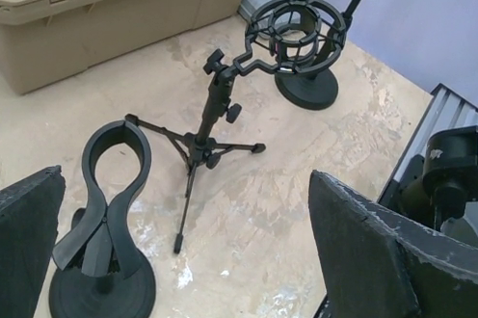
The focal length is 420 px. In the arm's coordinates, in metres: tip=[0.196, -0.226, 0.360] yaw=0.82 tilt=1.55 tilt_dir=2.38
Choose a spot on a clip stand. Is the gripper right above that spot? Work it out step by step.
Clip stand: pixel (102, 263)
Where the gripper would land: below the picture
Gap right in the picture ~ -0.031 m
Gap up in the picture ~ 0.012 m
Picture right, in the arm's axes = (cos(yaw), sin(yaw)) = (cos(0.82), sin(0.82)) = (0.682, 0.731)
Picture up, in the arm's axes = (-sin(yaw), cos(yaw)) = (-0.731, 0.682)
Move = gap right * picture right + gap up * picture up = -0.031 * (0.682, 0.731) + 0.012 * (-0.731, 0.682) = (-0.030, -0.014) m
Goal = tip + move = (0.196, -0.226) + (-0.030, -0.014) = (0.166, -0.240) m
Distance to move = sqrt((-0.030)**2 + (-0.014)**2) = 0.033 m
Lined up (within 0.02 m)? 0.033 >= 0.02, so no
